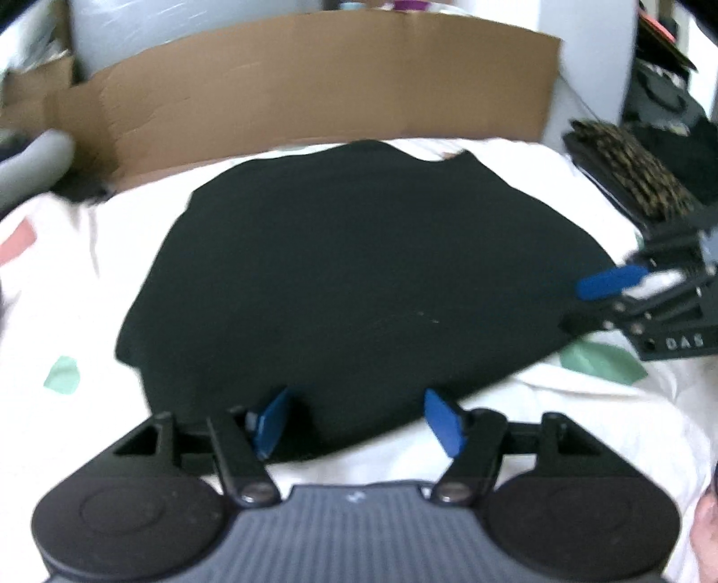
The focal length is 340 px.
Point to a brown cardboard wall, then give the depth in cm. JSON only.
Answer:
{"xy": [313, 90], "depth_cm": 42.8}

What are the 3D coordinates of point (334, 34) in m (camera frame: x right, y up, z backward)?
(-0.041, 0.415, -0.353)

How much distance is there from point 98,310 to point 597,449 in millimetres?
365

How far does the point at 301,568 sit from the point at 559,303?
224 mm

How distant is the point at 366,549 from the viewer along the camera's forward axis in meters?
0.042

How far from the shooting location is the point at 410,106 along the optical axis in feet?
1.344

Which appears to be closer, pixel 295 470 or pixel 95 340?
pixel 295 470

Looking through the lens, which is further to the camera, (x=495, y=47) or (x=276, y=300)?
(x=495, y=47)

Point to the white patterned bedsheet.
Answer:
(67, 278)

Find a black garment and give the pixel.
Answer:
[359, 268]

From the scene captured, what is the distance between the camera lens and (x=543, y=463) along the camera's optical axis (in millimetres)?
63

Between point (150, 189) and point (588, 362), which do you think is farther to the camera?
point (150, 189)

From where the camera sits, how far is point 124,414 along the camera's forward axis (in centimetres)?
17.5

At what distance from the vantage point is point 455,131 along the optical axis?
421 mm

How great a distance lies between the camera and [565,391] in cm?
17.0

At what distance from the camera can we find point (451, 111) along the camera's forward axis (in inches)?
15.57

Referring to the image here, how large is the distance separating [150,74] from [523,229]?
23.34 inches

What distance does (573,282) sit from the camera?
21.2cm

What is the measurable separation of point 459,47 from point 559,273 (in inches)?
12.99

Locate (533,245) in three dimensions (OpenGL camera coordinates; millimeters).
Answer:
(137, 56, -234)
